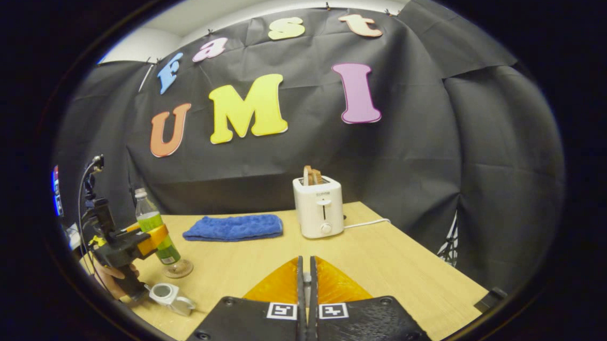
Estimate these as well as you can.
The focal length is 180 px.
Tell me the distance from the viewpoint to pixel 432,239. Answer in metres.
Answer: 0.568 metres
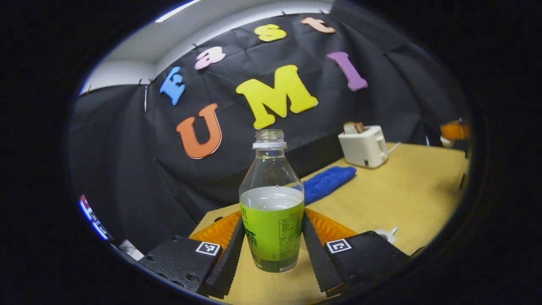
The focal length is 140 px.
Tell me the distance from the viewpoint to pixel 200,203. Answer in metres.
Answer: 0.676 metres
